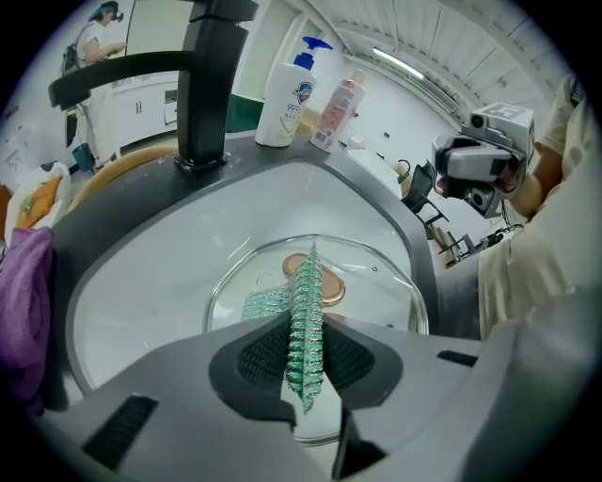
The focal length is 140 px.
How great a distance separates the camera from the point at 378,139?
115.50 inches

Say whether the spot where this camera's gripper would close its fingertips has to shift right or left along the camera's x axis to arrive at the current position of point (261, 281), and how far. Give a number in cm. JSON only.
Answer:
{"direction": "left", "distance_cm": 7.8}

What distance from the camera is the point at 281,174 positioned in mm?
223

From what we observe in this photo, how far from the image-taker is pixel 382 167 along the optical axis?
1656 mm

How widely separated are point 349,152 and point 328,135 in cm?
126.1

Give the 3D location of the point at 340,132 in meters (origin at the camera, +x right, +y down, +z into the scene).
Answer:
(0.100, -0.276, 0.294)

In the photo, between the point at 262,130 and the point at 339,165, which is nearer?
the point at 262,130

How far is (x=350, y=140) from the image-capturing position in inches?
124.08

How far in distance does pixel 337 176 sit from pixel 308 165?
68mm

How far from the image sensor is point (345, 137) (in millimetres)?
3322

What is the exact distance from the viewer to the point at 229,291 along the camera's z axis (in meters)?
0.206

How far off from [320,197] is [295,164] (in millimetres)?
79

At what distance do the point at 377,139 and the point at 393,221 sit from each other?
4.151 meters

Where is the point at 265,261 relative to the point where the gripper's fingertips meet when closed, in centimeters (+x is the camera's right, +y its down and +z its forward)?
(-7.2, -1.9, 14.5)

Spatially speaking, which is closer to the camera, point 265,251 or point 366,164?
point 265,251

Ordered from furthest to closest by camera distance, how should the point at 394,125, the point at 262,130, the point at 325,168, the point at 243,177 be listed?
1. the point at 394,125
2. the point at 325,168
3. the point at 262,130
4. the point at 243,177

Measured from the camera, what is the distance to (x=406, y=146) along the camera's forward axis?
2632 mm

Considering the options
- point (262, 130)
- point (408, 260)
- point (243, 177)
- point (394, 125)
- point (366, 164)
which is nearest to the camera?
point (243, 177)

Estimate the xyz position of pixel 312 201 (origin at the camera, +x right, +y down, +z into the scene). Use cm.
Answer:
(2.3, -7.9, 26.6)

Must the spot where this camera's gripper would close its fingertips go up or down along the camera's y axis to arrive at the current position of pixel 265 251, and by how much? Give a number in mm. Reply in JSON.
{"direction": "up", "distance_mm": 36}

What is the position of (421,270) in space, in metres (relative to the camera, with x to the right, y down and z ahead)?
(0.241, 0.056, 0.229)

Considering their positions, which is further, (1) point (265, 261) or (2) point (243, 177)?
(1) point (265, 261)

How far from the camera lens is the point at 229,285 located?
8.26 inches

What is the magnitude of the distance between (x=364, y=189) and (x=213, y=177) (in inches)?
11.80

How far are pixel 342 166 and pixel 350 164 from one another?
2.13 inches

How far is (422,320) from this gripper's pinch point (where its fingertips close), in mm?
171

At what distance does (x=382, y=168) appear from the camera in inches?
63.81
